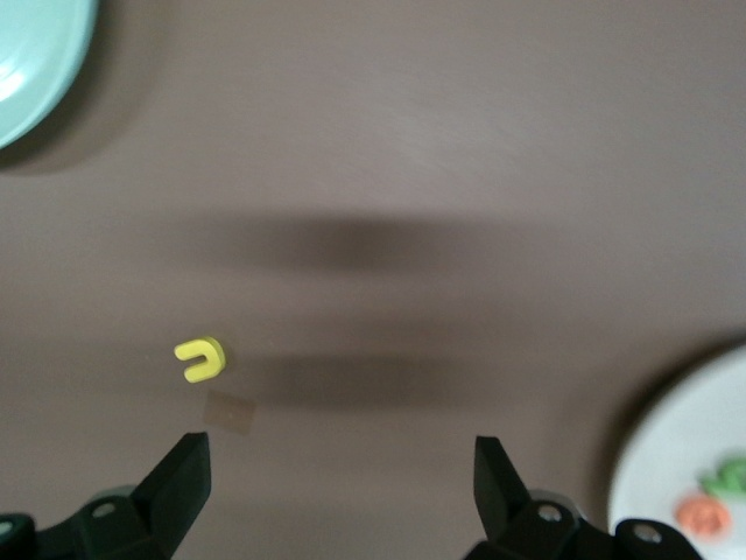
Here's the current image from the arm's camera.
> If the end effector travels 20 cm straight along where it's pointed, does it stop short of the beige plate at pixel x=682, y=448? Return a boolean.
False
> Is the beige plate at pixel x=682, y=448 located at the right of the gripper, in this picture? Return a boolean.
True
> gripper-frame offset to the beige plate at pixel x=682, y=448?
18.6 cm right, then 4.5 cm down, then 8.3 cm forward
